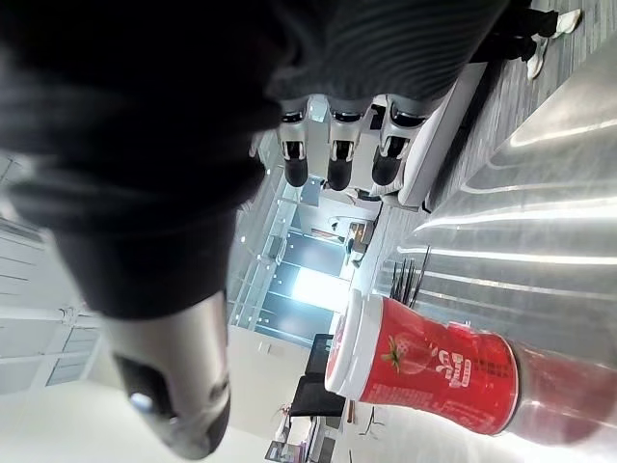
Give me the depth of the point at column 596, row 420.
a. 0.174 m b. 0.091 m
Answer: b
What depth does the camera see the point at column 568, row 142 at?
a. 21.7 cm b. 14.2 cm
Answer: b
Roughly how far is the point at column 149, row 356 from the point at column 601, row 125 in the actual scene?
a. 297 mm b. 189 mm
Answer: b
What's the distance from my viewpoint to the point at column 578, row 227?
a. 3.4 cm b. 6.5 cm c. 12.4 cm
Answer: c
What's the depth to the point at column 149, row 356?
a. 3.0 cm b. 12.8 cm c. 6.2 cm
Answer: c
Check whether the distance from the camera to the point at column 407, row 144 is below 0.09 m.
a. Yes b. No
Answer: b
